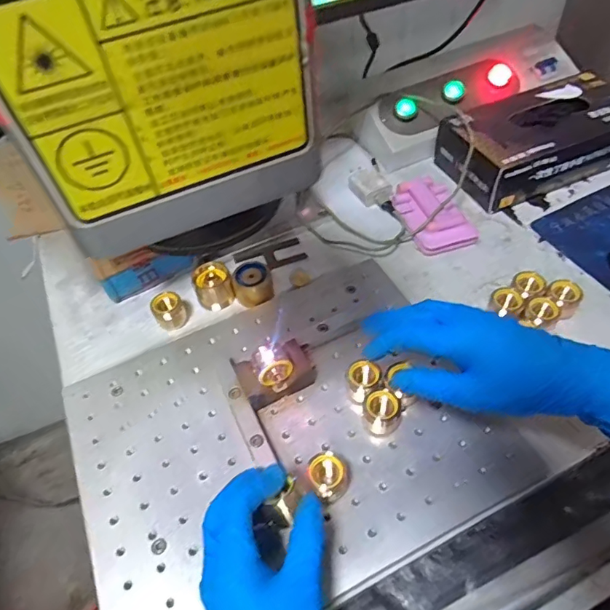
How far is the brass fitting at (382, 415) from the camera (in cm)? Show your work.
Opposite edges: (383, 388), (382, 436)
Real span ~ 4.0 cm
Span in pixels = sqrt((383 - 382)**2 + (436 - 388)**2) = 48 px
Focal length ~ 480 px
Distance = focal length * real span / span in pixels = 480 * 4.0 / 48 = 40.0 cm
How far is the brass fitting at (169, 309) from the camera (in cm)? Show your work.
Opposite edges: (159, 293), (181, 327)
Real span ~ 4.2 cm
Span in pixels = sqrt((181 - 159)**2 + (327 - 293)**2) = 40 px
Distance = focal length * real span / span in pixels = 480 * 4.2 / 40 = 50.4 cm
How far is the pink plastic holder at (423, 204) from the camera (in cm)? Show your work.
Opposite edges: (413, 179), (453, 249)
Real span ~ 9.3 cm
Span in pixels = sqrt((453 - 413)**2 + (249 - 179)**2) = 81 px
Distance = focal length * real span / span in pixels = 480 * 9.3 / 81 = 55.1 cm
